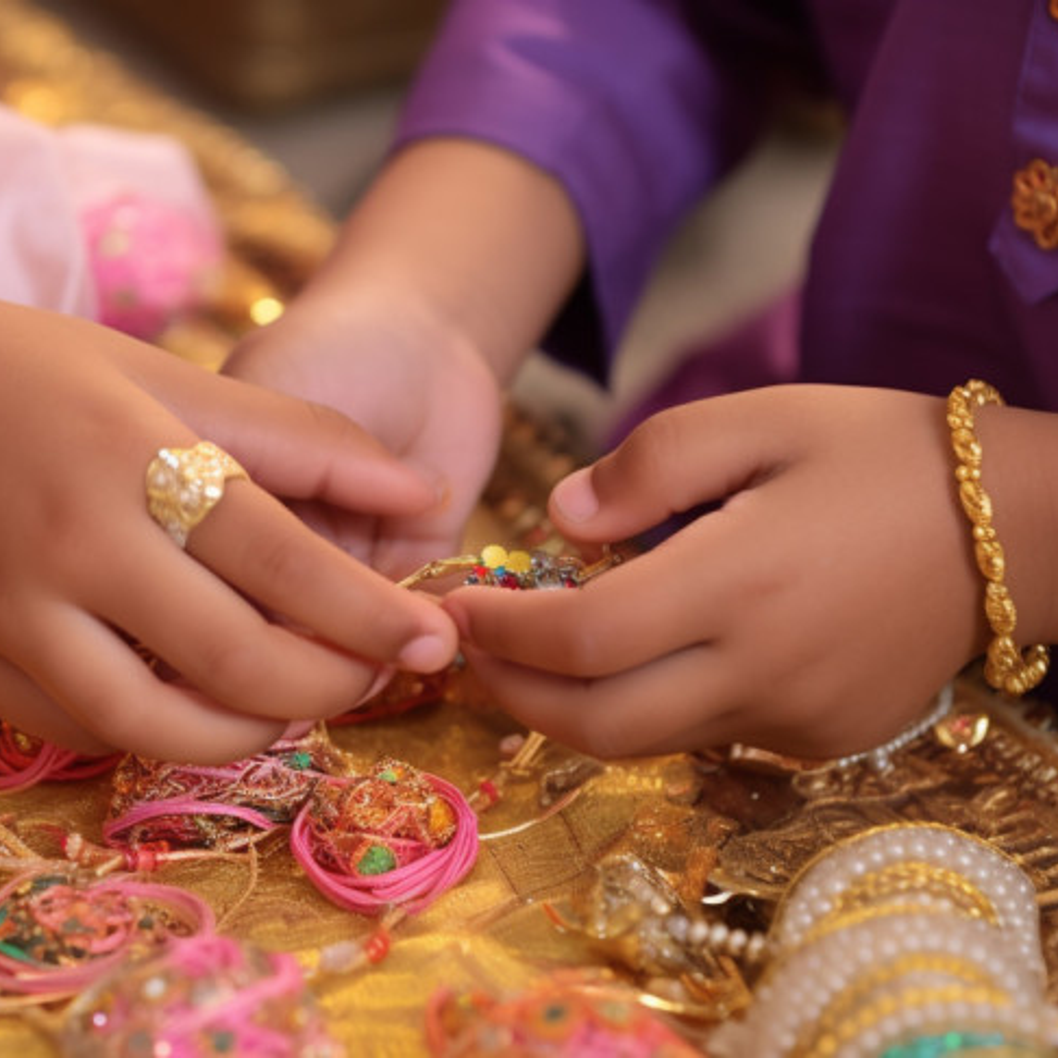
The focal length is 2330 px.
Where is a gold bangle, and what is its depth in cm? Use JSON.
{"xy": [989, 547], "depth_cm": 39.6}
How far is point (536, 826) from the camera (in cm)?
43.1
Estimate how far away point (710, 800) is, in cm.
43.4
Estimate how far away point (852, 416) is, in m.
0.402
